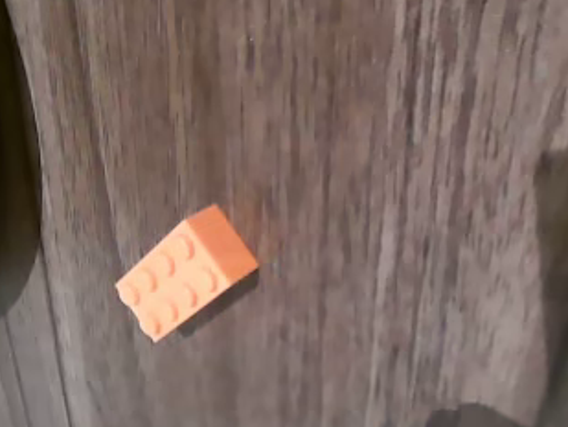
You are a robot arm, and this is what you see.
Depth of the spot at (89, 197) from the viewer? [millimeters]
Depth: 152 mm.
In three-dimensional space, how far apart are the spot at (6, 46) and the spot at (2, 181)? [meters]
Estimated: 0.036 m.
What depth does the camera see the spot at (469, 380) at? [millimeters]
Close to 107 mm.
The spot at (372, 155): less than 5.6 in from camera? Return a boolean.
true
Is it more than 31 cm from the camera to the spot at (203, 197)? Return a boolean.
false
